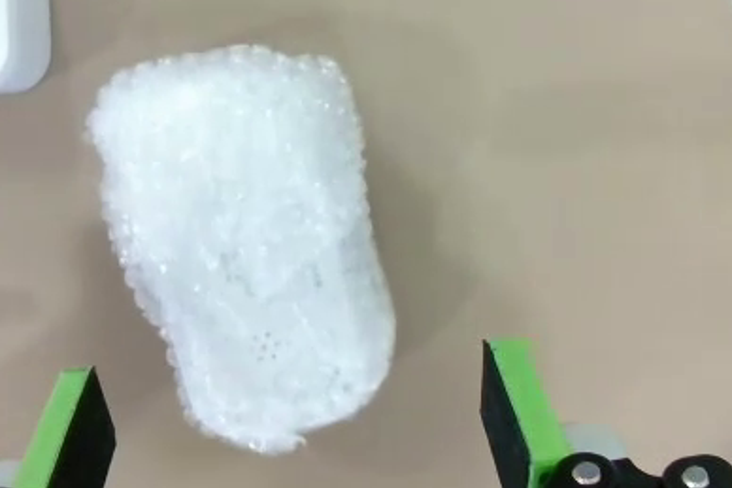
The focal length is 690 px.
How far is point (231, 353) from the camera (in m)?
0.247
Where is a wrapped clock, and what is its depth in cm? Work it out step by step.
Position in the image: (242, 234)
Opposite edges: (124, 272), (373, 229)
Span in the image = sqrt((373 - 124)**2 + (272 - 229)**2) = 253 px
Real span ~ 9.2 cm
Depth = focal length * real span / span in the image = 690 * 9.2 / 253 = 25.1 cm
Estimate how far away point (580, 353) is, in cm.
30.4
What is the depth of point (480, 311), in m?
0.302
